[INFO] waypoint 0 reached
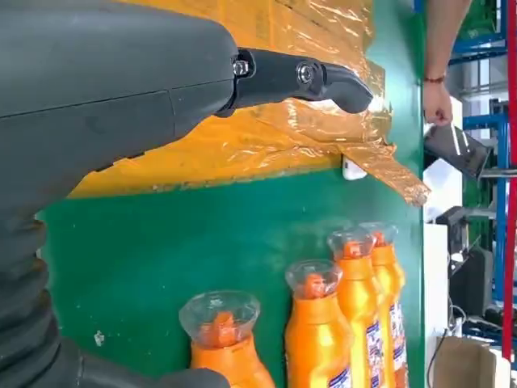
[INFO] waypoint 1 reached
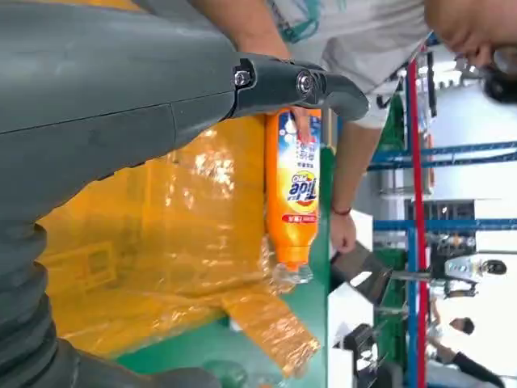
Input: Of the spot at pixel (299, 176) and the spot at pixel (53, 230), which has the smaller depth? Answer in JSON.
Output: {"result": "spot at pixel (53, 230)"}
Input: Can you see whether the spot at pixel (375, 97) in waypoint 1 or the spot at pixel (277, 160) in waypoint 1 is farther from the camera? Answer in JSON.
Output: {"result": "spot at pixel (375, 97) in waypoint 1"}
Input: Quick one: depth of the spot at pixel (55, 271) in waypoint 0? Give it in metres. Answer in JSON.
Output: {"result_m": 0.210}
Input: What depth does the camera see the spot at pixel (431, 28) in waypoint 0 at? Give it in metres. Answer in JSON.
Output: {"result_m": 0.685}
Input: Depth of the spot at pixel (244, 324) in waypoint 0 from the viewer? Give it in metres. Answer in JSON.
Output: {"result_m": 0.260}
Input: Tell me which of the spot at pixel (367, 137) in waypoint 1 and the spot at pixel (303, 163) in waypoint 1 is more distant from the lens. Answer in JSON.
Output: {"result": "spot at pixel (367, 137) in waypoint 1"}
